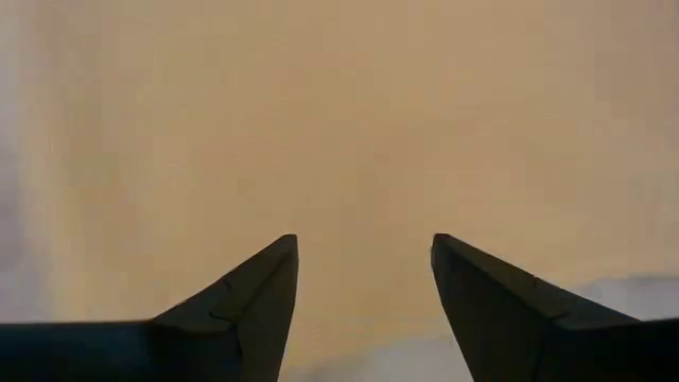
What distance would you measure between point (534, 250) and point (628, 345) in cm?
16.5

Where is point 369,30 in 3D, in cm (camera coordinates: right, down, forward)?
(1.8, -9.1, 19.4)

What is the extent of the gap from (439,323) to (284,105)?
147mm

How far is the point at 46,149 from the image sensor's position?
18.7 cm

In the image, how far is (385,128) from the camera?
0.191m

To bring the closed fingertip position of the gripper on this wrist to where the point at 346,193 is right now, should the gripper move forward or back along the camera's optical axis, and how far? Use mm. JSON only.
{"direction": "forward", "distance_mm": 80}

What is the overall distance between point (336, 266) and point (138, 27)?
0.173m

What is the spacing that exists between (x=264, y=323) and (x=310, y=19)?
0.175 m

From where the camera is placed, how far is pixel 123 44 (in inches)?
7.49

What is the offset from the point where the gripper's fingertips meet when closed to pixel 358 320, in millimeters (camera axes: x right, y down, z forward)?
(0, 51, 78)

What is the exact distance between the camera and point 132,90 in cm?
18.9

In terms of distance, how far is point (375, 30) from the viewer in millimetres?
194

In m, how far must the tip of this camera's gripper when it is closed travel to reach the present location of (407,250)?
0.085

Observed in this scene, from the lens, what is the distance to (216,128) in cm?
19.0

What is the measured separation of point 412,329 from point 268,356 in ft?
0.434

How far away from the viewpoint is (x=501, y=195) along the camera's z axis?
19.2 centimetres

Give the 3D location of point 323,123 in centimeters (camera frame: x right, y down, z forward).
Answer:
(-0.8, -3.8, 19.1)

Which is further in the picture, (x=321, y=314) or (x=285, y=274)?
(x=321, y=314)

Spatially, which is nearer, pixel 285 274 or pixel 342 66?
pixel 285 274

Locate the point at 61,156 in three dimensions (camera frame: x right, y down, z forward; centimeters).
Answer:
(-15.1, -2.0, 18.7)

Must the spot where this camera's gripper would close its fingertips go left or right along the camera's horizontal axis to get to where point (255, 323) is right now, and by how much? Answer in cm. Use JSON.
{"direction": "left", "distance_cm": 2.6}

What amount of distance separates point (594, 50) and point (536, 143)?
6.6 cm

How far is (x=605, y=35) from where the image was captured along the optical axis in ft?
0.651

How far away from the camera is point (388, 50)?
194 millimetres
